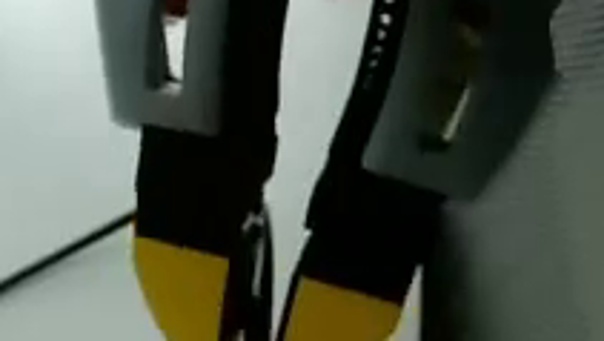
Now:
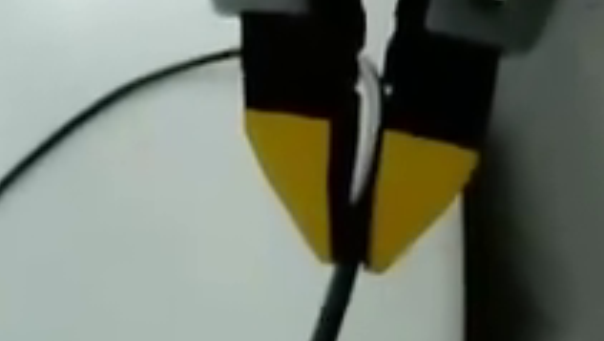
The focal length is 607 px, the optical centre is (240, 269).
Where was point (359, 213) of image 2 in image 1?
moved
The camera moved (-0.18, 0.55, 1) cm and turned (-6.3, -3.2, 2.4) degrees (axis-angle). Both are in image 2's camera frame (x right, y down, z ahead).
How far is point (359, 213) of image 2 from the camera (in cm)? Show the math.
Match in image 1: it moved, so can't triangulate
Depth by eye ≈ 14.1 cm
